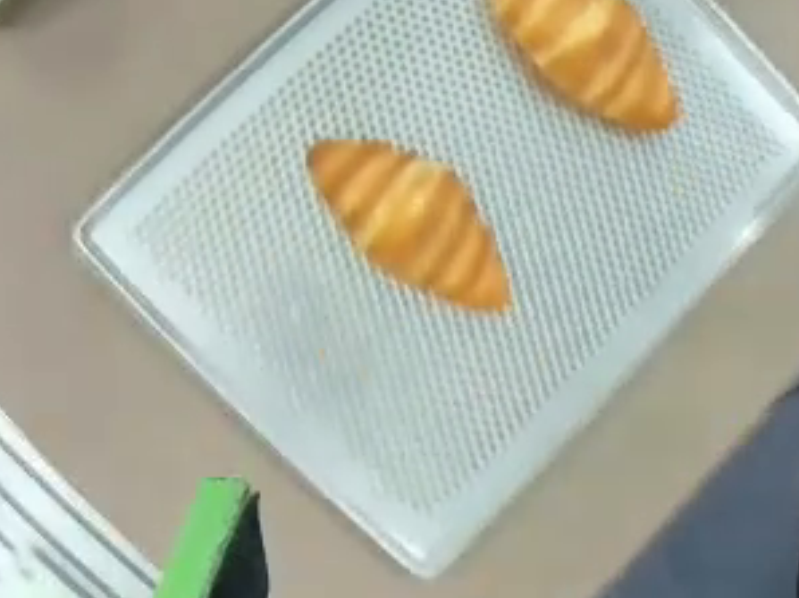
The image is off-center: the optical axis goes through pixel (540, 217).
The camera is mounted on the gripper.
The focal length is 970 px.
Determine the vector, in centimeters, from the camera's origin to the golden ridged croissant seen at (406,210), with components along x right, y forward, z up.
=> (-7.6, 54.6, 0.4)
